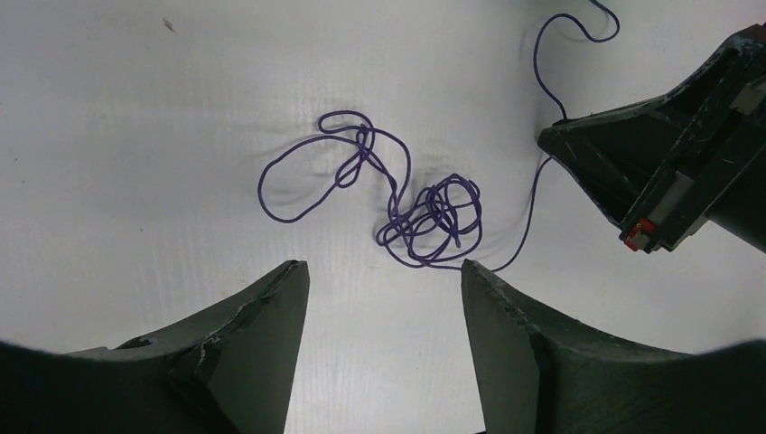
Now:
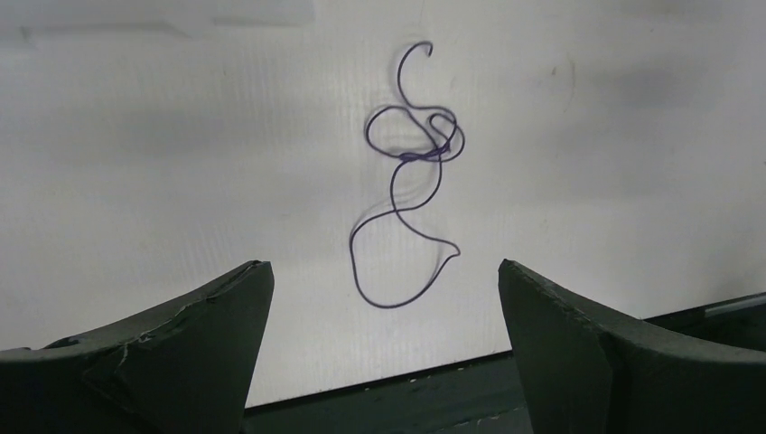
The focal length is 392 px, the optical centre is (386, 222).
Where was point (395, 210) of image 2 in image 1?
hidden
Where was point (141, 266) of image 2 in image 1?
hidden
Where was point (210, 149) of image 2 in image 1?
[311, 191]
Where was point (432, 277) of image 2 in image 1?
hidden
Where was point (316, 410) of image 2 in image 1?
out of view
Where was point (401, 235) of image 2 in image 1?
hidden
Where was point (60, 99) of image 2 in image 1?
[165, 123]
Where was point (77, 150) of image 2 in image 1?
[169, 180]
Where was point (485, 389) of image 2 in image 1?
out of view
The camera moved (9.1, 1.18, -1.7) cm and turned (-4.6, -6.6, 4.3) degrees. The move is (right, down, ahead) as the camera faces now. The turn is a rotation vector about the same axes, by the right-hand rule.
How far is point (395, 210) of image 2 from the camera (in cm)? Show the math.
Match in image 1: hidden, so can't triangulate
Depth by eye ≈ 28.6 cm
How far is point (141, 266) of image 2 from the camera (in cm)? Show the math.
Match in image 1: hidden, so can't triangulate
Depth by eye ≈ 25.5 cm
